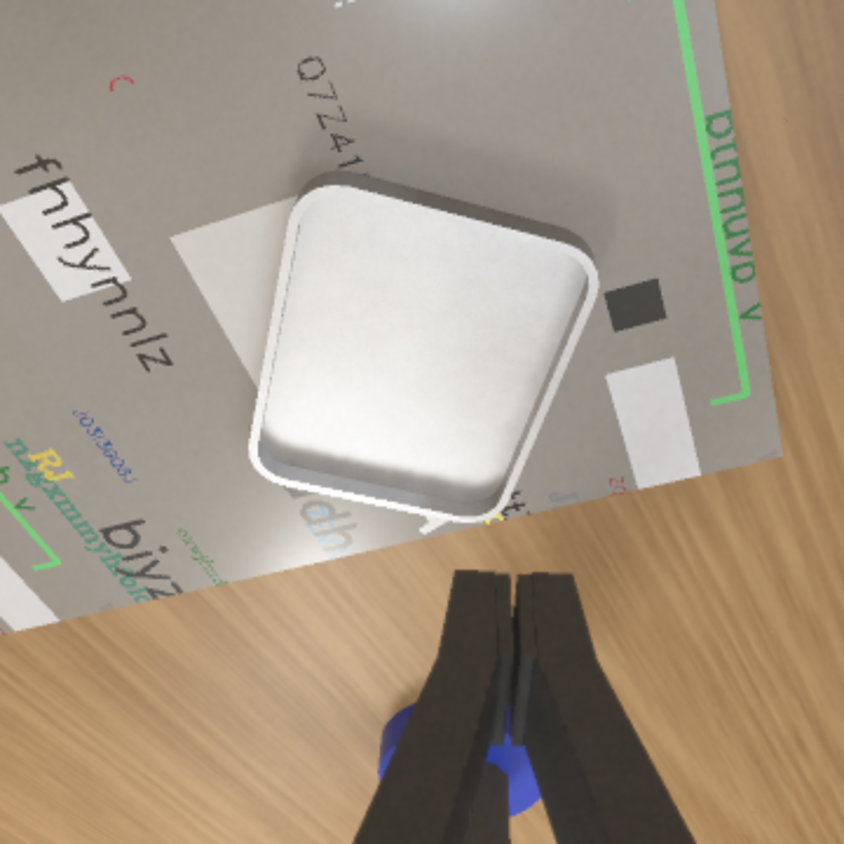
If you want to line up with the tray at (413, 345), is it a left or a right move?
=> Pretty sure it's left.
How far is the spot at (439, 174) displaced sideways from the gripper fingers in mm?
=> 16 mm left.
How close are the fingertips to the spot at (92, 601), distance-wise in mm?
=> 328 mm away.
